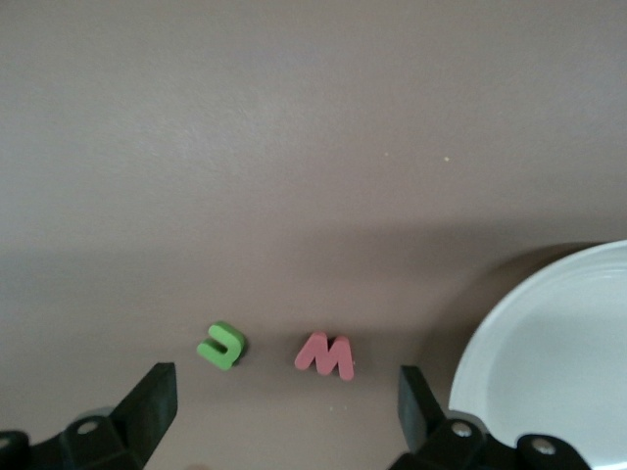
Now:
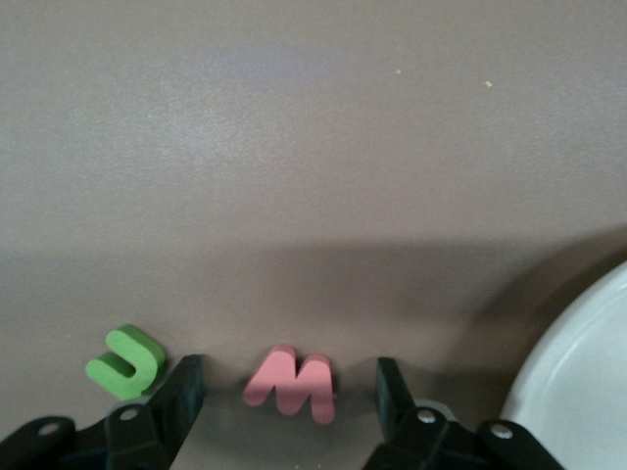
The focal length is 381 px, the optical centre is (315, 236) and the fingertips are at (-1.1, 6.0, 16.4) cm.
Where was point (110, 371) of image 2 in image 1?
[211, 350]
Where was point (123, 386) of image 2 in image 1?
[221, 359]
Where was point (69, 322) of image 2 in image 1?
[183, 320]
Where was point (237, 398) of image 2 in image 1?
[291, 363]
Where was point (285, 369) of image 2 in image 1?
[321, 346]
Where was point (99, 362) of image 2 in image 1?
[204, 345]
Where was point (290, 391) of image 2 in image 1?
[324, 360]
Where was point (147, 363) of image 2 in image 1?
[234, 345]
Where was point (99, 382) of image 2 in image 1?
[206, 357]
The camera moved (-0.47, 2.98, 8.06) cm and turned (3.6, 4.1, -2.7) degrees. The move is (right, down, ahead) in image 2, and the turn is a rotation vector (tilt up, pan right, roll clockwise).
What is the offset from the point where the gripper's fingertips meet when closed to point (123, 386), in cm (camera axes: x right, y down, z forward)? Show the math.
In image 1: (221, 359)
Lens distortion: small
With the camera's turn undone = (221, 359) rotated by (-3.6, -4.1, 2.7) degrees = (182, 384)
Parallax in x = 182 - 123 = 59 px
Pixels from centre = 182 - 315 = -133 px
Depth = (focal length × move right - pixels from centre × move ahead) / parallax = (381 × (-0.47) - (-133) × 8.06) / 59 = (-179.07 - (-1071.98)) / 59 = 892.91 / 59 = 15.1 cm
Right of the camera = (x - centre x) × depth / focal length = (123 - 315) × 15.1 / 381 = -7.6 cm
Down from the camera = (y - centre y) × depth / focal length = (386 - 236) × 15.1 / 381 = 5.9 cm
Offset = (right, down, depth) - fingertips = (-7.6, 5.9, 15.1) - (-1.1, 6.0, 16.4) = (-6.5, -0.1, -1.3) cm
Between the fingers? no
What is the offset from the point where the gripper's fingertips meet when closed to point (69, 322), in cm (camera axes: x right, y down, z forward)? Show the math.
In image 1: (183, 320)
Lens distortion: small
With the camera's turn undone = (183, 320) rotated by (-3.6, -4.1, 2.7) degrees = (145, 341)
Parallax in x = 145 - 69 = 76 px
Pixels from centre = 145 - 315 = -170 px
Depth = (focal length × move right - pixels from centre × move ahead) / parallax = (381 × (-0.47) - (-170) × 8.06) / 76 = (-179.07 - (-1370.2)) / 76 = 1191.13 / 76 = 15.7 cm
Right of the camera ≈ -10.3 cm
Down from the camera ≈ 3.6 cm
Offset = (right, down, depth) - fingertips = (-10.3, 3.6, 15.7) - (-1.1, 6.0, 16.4) = (-9.2, -2.4, -0.7) cm
Between the fingers? no
